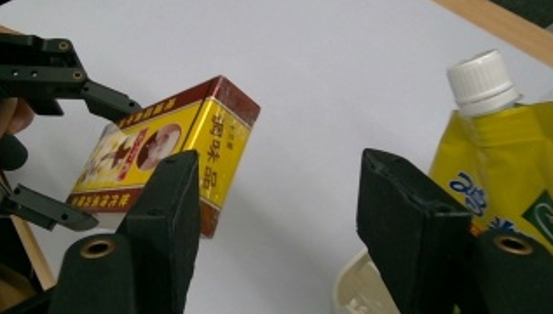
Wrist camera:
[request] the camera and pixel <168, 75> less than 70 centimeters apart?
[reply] yes
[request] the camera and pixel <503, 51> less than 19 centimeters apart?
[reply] no
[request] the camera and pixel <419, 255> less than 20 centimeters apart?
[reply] yes
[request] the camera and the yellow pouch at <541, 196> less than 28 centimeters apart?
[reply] yes
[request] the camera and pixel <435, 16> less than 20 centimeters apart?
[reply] no
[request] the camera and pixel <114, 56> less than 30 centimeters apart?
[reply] no
